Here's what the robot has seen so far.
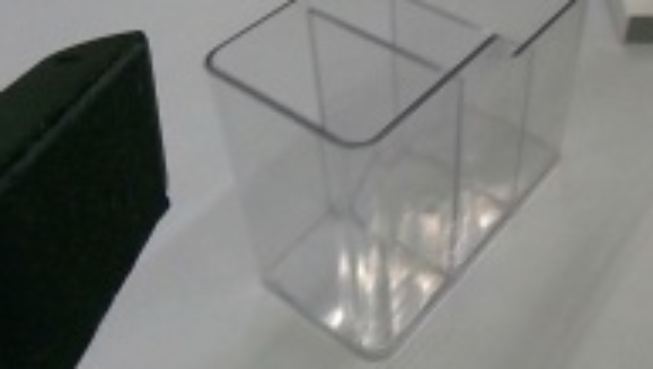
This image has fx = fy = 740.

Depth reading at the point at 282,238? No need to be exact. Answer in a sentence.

Relative to the camera, the point at 282,238 sits at a depth of 24 centimetres.

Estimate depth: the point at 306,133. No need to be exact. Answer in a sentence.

The camera depth at the point at 306,133 is 19 centimetres.

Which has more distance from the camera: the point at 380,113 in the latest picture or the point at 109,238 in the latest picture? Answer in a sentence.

Comparing how far the point at 109,238 in the latest picture and the point at 380,113 in the latest picture are from the camera, the farther is the point at 380,113 in the latest picture.

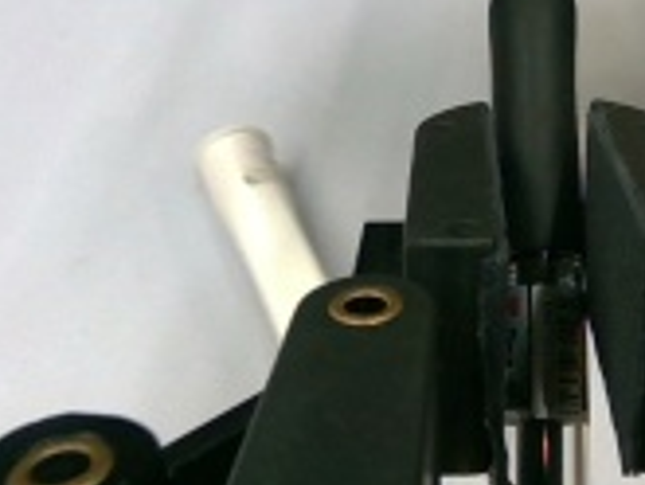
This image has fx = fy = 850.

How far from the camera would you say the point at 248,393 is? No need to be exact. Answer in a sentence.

Relative to the camera, the point at 248,393 sits at a depth of 26 centimetres.

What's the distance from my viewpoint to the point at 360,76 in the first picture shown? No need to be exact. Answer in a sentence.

Measured from the camera, the point at 360,76 in the first picture shown is 24 centimetres away.

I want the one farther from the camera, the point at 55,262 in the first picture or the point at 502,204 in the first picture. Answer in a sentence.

Ranking the point at 55,262 in the first picture and the point at 502,204 in the first picture by depth, the farther comes out as the point at 502,204 in the first picture.

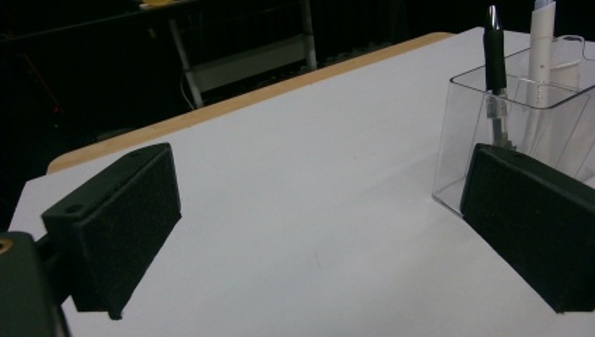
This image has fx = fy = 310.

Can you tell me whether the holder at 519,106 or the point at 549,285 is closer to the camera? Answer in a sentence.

Between the holder at 519,106 and the point at 549,285, the one that comes first in depth is the point at 549,285.

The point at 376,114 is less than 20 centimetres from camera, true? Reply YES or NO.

NO

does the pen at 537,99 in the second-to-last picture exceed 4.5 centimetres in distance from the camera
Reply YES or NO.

YES

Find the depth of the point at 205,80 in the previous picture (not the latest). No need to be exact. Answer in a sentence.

Measured from the camera, the point at 205,80 in the previous picture (not the latest) is 33 centimetres away.

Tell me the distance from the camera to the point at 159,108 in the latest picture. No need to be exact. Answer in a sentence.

The distance from the camera to the point at 159,108 in the latest picture is 190 centimetres.

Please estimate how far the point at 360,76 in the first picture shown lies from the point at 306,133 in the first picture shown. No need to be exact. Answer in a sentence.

Going straight from the point at 360,76 in the first picture shown to the point at 306,133 in the first picture shown covers 6 centimetres.

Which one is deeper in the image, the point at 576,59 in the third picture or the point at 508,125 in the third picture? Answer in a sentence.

Comparing how far the point at 508,125 in the third picture and the point at 576,59 in the third picture are from the camera, the farther is the point at 576,59 in the third picture.

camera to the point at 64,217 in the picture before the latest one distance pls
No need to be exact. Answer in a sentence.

The estimated depth of the point at 64,217 in the picture before the latest one from the camera is 31 centimetres.

